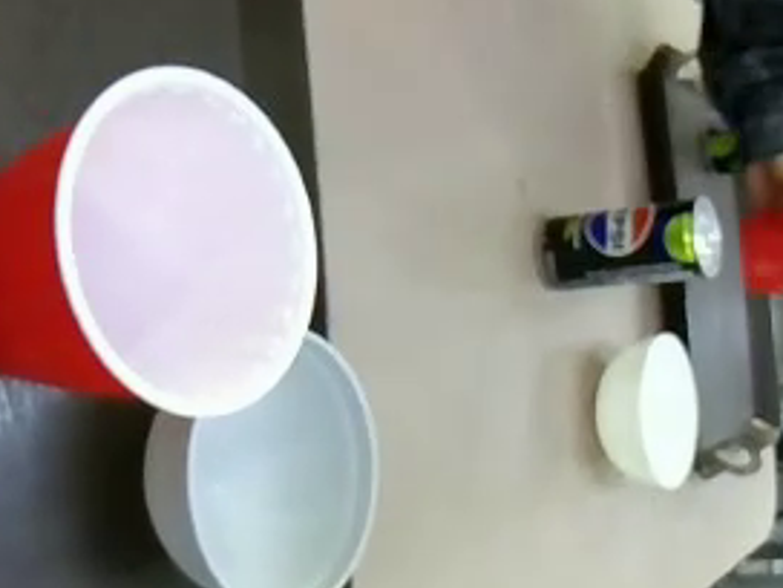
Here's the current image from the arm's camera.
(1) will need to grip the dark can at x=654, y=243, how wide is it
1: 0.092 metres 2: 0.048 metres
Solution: 2: 0.048 metres
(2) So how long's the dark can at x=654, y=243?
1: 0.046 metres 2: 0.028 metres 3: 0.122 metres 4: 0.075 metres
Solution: 3: 0.122 metres
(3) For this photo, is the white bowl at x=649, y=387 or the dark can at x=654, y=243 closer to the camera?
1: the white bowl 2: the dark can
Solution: 2: the dark can
